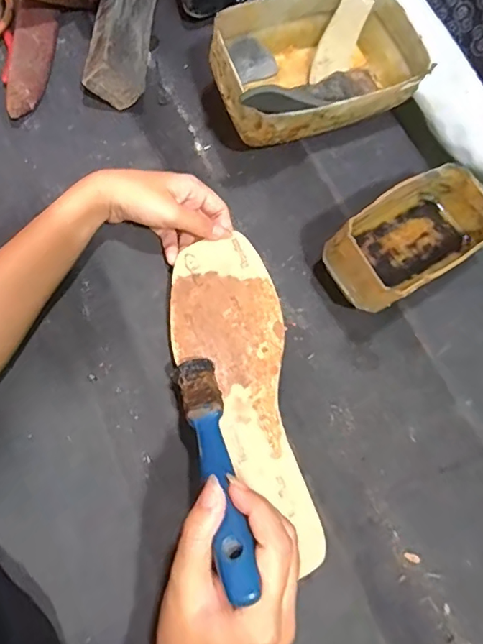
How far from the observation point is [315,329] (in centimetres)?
47.7

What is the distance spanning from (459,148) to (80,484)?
0.56 meters

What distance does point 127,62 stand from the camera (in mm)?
425

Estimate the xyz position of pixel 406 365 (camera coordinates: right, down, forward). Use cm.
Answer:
(13.3, 2.8, 46.3)

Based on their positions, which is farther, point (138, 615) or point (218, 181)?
point (218, 181)

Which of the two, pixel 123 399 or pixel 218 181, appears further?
pixel 218 181

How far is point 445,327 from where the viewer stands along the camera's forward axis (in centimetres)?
46.2

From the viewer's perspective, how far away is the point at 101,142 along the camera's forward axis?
0.44 metres

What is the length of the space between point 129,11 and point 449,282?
39.3cm

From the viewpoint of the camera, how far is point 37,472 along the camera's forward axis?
1.230 ft

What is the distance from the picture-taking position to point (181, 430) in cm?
40.3

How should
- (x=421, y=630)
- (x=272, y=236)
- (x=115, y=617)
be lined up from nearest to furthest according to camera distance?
(x=115, y=617), (x=421, y=630), (x=272, y=236)

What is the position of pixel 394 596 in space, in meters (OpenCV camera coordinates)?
(0.104, 0.191, 0.432)

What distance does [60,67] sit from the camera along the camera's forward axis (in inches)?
17.73

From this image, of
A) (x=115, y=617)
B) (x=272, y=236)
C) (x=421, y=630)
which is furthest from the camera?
(x=272, y=236)

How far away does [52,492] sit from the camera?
374mm

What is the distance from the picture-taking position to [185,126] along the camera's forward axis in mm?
504

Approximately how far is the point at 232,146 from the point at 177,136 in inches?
2.29

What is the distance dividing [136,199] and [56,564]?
0.862ft

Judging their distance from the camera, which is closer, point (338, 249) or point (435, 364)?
point (338, 249)

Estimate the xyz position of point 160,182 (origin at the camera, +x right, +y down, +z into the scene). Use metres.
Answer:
(-0.067, -0.116, 0.388)

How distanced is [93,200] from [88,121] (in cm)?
13.2

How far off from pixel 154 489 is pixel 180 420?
5.1cm
